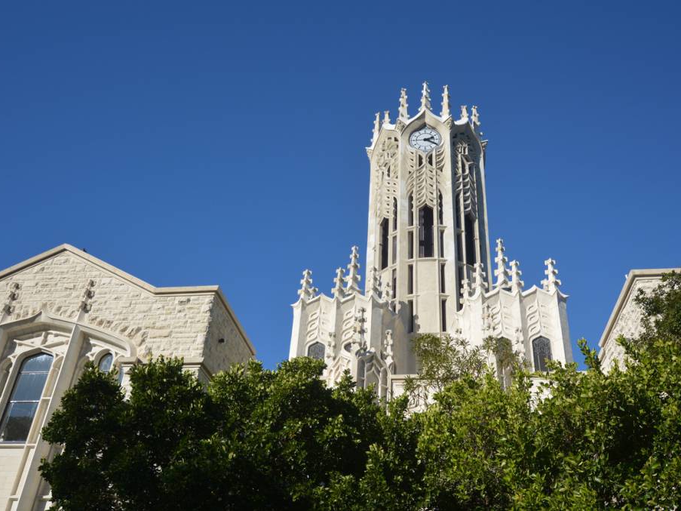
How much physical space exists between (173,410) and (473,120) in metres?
54.1

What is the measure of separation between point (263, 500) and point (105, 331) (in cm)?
642

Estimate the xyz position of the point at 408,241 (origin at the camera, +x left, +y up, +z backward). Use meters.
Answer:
(-5.15, 1.03, -54.07)

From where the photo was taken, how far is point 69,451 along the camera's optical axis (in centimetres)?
1214

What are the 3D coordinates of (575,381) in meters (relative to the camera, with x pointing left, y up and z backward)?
(-4.22, -2.27, -12.81)

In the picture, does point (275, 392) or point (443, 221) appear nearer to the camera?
point (275, 392)

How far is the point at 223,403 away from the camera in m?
13.3

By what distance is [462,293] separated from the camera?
161ft

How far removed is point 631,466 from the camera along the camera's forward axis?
11.1 m

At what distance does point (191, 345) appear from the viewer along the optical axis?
1568cm

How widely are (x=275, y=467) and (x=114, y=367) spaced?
3.53 meters

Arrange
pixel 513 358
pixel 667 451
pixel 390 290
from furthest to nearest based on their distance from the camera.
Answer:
pixel 390 290 > pixel 513 358 > pixel 667 451

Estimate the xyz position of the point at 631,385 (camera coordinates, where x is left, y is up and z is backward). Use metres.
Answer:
(-4.80, -2.14, -11.75)

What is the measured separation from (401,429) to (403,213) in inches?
1671

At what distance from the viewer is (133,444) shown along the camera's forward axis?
12.2 metres

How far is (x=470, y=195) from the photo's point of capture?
186 ft

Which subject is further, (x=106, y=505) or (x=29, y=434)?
(x=29, y=434)

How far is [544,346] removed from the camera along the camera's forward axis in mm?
42579

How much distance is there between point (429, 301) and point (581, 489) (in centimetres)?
3961

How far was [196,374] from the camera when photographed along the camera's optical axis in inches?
598

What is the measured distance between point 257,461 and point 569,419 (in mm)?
5318

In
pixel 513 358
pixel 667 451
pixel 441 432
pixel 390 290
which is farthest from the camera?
pixel 390 290

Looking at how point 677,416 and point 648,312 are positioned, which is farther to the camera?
point 648,312
